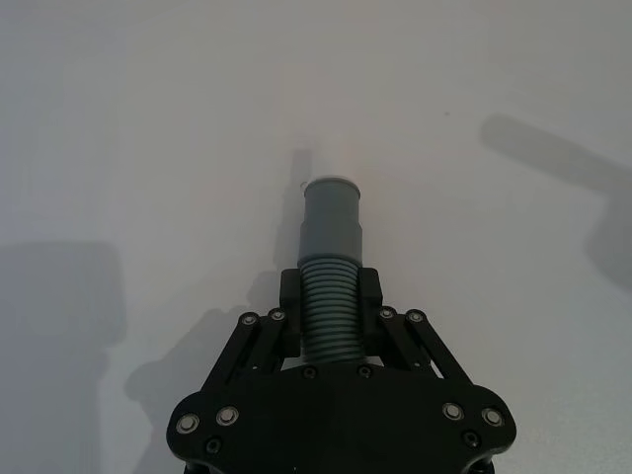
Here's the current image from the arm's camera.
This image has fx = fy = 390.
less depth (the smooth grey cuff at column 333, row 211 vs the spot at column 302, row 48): the smooth grey cuff at column 333, row 211
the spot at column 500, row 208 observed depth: 18.1cm
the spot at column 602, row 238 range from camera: 17.3cm
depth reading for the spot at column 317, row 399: 10.0cm
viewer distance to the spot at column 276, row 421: 9.5cm
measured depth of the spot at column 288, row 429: 9.3cm
